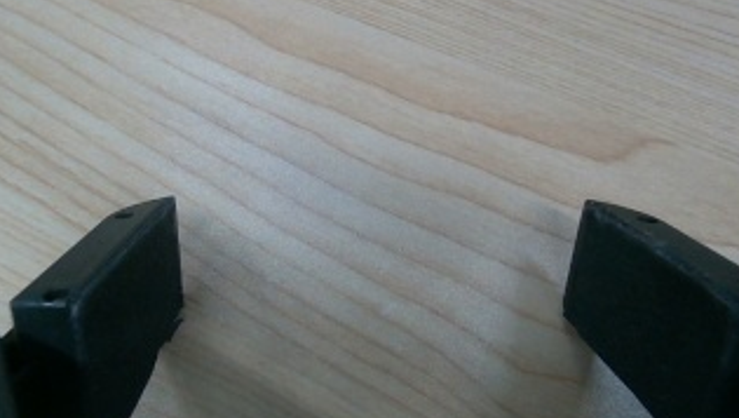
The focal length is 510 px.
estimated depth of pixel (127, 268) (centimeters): 6.9
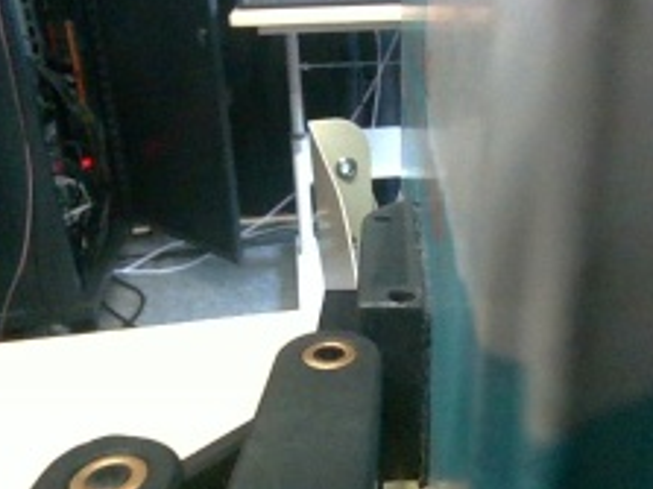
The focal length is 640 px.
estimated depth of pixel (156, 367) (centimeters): 40.9
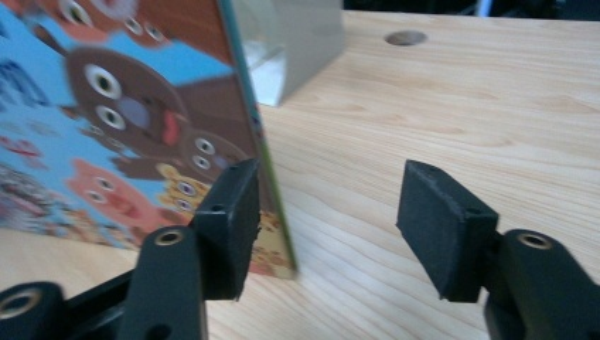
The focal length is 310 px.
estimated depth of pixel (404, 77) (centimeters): 31.0
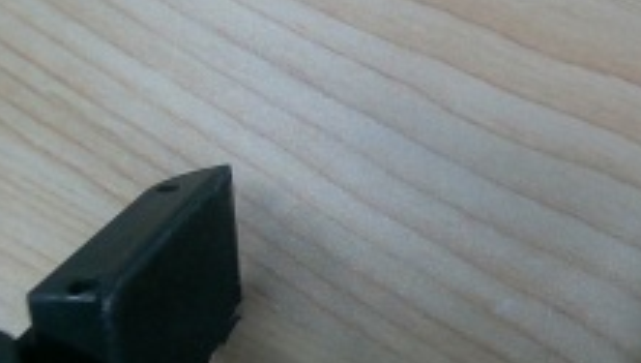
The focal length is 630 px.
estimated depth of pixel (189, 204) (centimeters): 8.3
